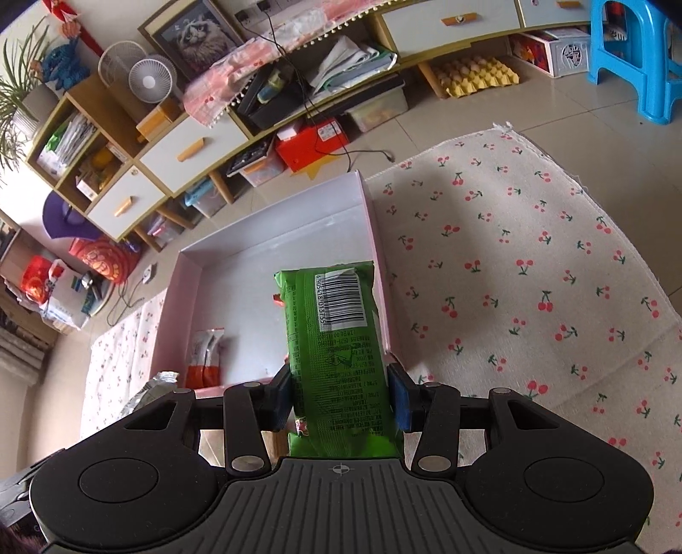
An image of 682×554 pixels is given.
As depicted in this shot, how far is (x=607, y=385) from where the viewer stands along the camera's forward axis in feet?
0.494

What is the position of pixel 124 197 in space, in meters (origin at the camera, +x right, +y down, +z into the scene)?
(-0.840, -0.370, 0.978)

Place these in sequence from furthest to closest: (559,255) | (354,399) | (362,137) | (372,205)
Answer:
(362,137) > (372,205) > (559,255) > (354,399)

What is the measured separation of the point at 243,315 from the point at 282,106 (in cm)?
79.4

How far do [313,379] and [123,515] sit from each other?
8.8cm

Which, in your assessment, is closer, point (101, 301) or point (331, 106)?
point (331, 106)

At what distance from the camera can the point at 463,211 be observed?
0.276 meters

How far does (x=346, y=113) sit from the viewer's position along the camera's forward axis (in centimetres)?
94.0

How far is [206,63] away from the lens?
86.6 centimetres

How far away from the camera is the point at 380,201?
1.075 ft

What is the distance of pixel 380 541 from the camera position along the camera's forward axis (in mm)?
38

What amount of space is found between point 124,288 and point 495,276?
62.63 inches

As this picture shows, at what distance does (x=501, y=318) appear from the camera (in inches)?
8.42

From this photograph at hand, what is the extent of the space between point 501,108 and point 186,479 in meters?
1.111

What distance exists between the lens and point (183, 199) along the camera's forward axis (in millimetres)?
1141

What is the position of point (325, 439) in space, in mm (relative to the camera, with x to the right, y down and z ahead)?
(-6, 53, 109)

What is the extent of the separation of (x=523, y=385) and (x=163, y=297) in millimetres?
468

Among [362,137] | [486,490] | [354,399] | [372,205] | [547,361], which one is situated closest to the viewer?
[486,490]

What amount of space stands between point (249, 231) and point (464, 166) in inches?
9.92

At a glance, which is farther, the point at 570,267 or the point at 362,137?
the point at 362,137

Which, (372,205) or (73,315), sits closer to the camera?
(372,205)

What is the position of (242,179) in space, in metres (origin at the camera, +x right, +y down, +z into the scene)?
(-0.396, -0.456, 1.168)

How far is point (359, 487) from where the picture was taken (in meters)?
0.051
